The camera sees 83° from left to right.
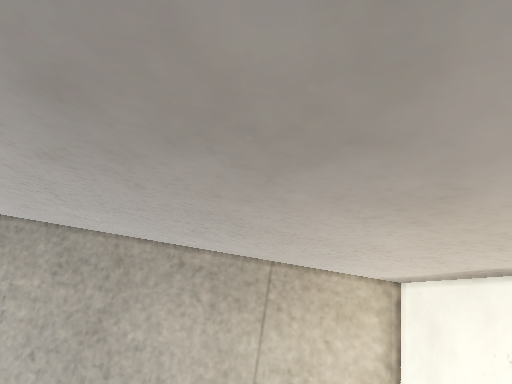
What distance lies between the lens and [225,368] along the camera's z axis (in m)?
2.266

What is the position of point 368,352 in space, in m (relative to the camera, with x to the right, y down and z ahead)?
(0.890, 1.269, 2.279)

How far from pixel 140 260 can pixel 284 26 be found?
2.605 meters

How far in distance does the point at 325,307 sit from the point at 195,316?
3.553 feet

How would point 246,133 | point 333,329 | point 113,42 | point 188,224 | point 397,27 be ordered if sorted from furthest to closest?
point 333,329
point 188,224
point 246,133
point 113,42
point 397,27

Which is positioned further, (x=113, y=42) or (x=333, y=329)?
(x=333, y=329)

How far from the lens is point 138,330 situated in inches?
93.31

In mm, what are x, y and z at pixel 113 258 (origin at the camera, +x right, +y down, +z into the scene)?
(-1270, 593, 2568)

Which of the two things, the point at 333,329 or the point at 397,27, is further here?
the point at 333,329

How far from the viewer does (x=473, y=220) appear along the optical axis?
75.6 cm

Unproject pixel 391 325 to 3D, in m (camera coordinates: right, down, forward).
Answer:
(1.100, 1.083, 2.338)

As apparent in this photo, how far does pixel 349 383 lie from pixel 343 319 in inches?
17.76

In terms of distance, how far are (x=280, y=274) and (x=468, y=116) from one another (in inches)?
88.71

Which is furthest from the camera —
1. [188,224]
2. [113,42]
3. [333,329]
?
[333,329]

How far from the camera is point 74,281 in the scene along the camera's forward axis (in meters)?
2.510

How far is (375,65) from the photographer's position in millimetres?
336

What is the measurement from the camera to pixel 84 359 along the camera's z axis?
7.577 feet

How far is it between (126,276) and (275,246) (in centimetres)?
152.8

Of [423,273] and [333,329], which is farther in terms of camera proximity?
[333,329]

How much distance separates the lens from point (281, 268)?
8.219ft

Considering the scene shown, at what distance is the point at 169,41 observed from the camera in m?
0.354

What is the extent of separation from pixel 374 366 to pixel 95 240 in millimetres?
2585

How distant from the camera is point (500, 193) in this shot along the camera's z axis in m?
0.586
